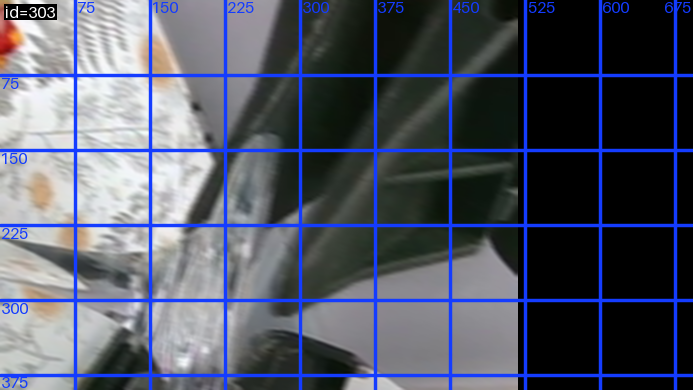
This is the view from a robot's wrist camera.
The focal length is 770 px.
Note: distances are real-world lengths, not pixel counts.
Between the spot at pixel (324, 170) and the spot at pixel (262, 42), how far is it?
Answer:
~44.8 cm
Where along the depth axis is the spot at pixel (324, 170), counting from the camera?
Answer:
~21.3 cm
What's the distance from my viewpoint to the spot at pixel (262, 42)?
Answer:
~64.6 cm
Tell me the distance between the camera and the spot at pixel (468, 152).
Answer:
~19.6 cm
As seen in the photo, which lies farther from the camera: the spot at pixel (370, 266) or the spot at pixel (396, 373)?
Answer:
the spot at pixel (396, 373)
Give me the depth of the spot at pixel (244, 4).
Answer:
~63.1 cm
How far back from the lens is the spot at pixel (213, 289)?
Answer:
~13.3 cm
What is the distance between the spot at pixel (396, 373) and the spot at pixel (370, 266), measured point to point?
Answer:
~64.2 cm
